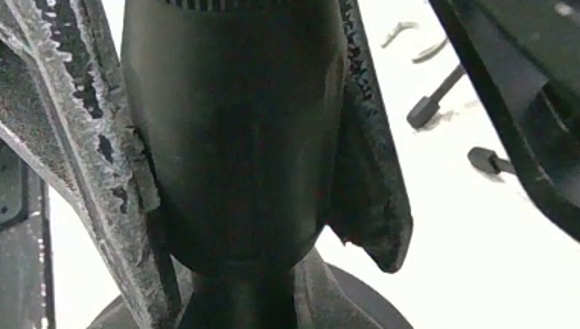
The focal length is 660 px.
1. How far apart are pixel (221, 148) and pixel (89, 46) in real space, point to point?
0.7in
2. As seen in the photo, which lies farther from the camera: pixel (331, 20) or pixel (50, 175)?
Pixel (50, 175)
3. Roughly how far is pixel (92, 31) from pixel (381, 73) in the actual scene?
16.1in
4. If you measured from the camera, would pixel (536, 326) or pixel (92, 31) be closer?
Pixel (92, 31)
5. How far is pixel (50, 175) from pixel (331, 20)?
2.2in
